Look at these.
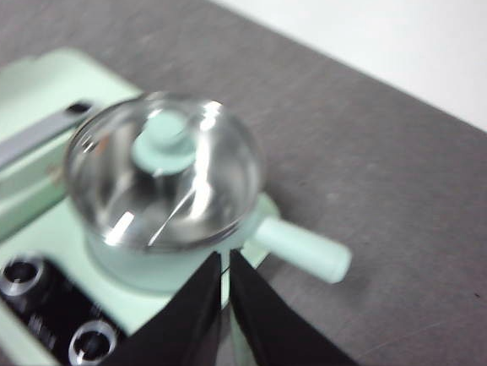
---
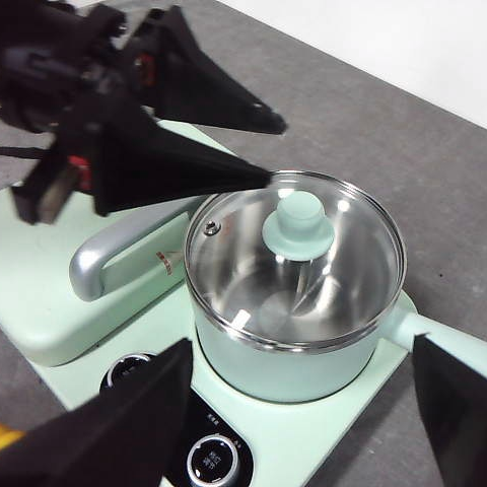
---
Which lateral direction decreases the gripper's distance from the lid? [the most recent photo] right
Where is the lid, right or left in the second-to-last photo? left
